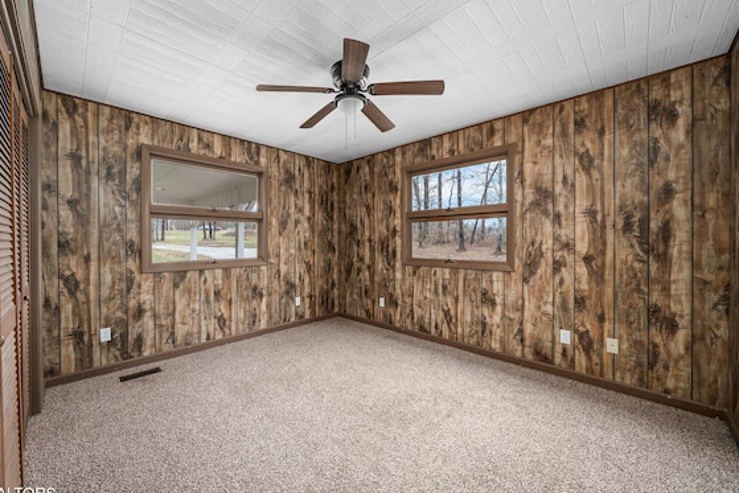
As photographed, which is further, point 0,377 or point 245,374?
point 245,374

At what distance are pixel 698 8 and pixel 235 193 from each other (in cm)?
417

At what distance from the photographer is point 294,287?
453 cm

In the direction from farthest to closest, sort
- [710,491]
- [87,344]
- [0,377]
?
[87,344] → [710,491] → [0,377]

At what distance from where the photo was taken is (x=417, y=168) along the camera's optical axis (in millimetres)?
4048

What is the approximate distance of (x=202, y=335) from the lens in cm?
357

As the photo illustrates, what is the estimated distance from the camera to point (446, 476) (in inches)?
67.2

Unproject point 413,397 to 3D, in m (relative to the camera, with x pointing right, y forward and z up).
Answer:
(0.33, 2.54, -1.16)

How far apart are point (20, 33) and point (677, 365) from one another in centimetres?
435

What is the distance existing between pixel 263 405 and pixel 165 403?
73 cm

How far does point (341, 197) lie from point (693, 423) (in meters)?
4.24

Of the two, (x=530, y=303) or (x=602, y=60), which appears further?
(x=530, y=303)

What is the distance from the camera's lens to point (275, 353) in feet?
11.3

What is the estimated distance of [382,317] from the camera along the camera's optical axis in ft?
14.7

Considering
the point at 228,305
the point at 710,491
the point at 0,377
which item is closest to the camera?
the point at 0,377

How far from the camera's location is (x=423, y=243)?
4.10m

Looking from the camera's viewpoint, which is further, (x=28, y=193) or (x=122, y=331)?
(x=122, y=331)

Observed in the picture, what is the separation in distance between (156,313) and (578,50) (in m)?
4.19

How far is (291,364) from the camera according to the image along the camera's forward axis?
316 centimetres

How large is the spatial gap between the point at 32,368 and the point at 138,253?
121 centimetres

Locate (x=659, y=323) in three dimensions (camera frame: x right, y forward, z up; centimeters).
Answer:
(215, 250, -57)

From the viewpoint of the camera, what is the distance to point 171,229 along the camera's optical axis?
11.3 ft

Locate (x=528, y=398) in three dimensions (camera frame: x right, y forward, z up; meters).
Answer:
(1.20, 2.54, -1.15)
